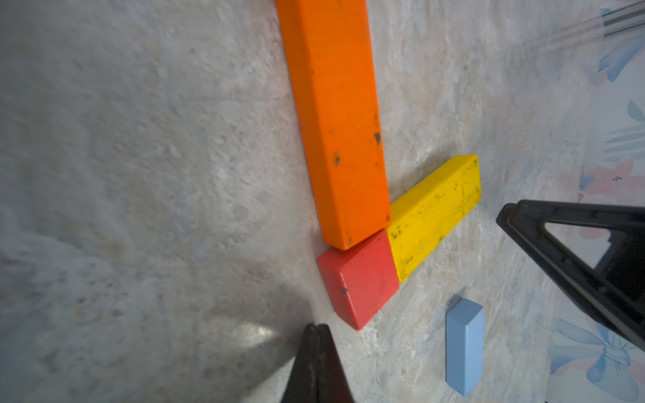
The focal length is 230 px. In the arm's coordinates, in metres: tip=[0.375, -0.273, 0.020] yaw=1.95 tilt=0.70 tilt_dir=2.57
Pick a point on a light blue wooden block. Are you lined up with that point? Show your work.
Light blue wooden block: at (464, 349)
Where the gripper would land, going straight down: (312, 327)
Offset right in the picture ≈ 0.123 m
Offset up in the picture ≈ -0.053 m
Picture right, in the arm's axes = (cos(yaw), sin(yaw)) = (cos(1.95), sin(1.95)) = (-0.370, 0.929)
Picture up, in the arm's axes = (-sin(yaw), cos(yaw)) = (-0.929, -0.370)
Move = offset right · picture right + offset up · picture up = 0.123 · (-0.370, 0.929) + (-0.053) · (-0.929, -0.370) = (0.004, 0.134) m
Target = tip + move = (0.375, -0.273) + (0.004, 0.134) = (0.379, -0.139) m
Distance to move = √(0.004² + 0.134²) = 0.134 m
Lined up (within 0.02 m)? 0.134 ≥ 0.02, so no
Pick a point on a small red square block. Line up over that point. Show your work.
Small red square block: at (362, 276)
Where the gripper would land, going straight down: (312, 327)
Offset right in the picture ≈ 0.015 m
Offset up in the picture ≈ 0.023 m
Picture right, in the arm's axes = (cos(yaw), sin(yaw)) = (cos(1.95), sin(1.95)) = (-0.370, 0.929)
Picture up, in the arm's axes = (-sin(yaw), cos(yaw)) = (-0.929, -0.370)
Move = offset right · picture right + offset up · picture up = 0.015 · (-0.370, 0.929) + 0.023 · (-0.929, -0.370) = (-0.027, 0.005) m
Target = tip + move = (0.375, -0.273) + (-0.027, 0.005) = (0.348, -0.268) m
Distance to move = √((-0.027)² + 0.005²) = 0.027 m
Already lined up (within 0.02 m)? 0.027 ≥ 0.02, so no
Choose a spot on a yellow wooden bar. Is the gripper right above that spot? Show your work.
Yellow wooden bar: at (433, 209)
Where the gripper would land, going straight down: (312, 327)
Offset right in the picture ≈ 0.063 m
Offset up in the picture ≈ 0.046 m
Picture right, in the arm's axes = (cos(yaw), sin(yaw)) = (cos(1.95), sin(1.95)) = (-0.370, 0.929)
Picture up, in the arm's axes = (-sin(yaw), cos(yaw)) = (-0.929, -0.370)
Move = offset right · picture right + offset up · picture up = 0.063 · (-0.370, 0.929) + 0.046 · (-0.929, -0.370) = (-0.066, 0.042) m
Target = tip + move = (0.375, -0.273) + (-0.066, 0.042) = (0.309, -0.231) m
Distance to move = √((-0.066)² + 0.042²) = 0.078 m
Lined up (within 0.02 m)? 0.078 ≥ 0.02, so no
